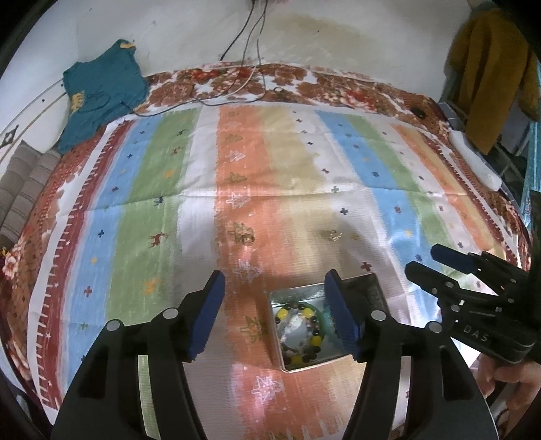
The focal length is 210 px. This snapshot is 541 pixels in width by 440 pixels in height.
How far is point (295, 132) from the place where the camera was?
0.520m

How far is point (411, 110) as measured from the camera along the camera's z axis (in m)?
0.787

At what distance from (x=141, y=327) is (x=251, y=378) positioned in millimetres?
194

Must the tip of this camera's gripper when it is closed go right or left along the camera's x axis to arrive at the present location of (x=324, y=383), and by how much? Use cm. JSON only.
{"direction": "right", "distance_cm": 6.4}

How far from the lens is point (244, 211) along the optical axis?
0.349 meters

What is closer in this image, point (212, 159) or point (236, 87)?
point (212, 159)

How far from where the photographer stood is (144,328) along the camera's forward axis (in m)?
0.066

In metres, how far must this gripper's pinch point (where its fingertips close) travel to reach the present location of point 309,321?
0.161

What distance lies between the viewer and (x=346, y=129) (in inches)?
22.78

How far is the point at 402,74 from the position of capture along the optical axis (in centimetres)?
77.9

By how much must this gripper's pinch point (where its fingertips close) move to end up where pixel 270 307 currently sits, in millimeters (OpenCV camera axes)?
(-4, 53, 74)

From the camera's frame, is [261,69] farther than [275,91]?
Yes

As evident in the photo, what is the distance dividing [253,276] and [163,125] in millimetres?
508

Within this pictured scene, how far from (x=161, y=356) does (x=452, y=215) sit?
25.97 inches

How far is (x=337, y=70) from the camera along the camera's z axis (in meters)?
0.800

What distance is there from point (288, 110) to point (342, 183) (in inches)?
13.71

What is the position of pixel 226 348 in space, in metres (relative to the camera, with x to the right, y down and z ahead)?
(-0.059, 0.152, 0.215)

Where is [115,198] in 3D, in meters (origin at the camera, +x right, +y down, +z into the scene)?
(-0.322, -0.050, 0.331)

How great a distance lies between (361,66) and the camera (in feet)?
2.541

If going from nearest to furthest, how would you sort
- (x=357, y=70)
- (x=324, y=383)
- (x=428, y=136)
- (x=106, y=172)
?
(x=324, y=383) < (x=106, y=172) < (x=428, y=136) < (x=357, y=70)

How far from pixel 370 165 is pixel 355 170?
6.5cm

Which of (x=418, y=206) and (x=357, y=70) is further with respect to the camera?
(x=357, y=70)

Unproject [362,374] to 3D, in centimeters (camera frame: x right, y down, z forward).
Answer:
(11.8, 20.3, 20.5)

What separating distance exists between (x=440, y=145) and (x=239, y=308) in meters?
1.059

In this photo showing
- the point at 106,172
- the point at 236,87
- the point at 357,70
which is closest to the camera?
the point at 106,172

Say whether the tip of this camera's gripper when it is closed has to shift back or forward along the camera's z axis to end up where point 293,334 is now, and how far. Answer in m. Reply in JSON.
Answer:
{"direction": "forward", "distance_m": 0.108}

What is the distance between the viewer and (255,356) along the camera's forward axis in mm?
216
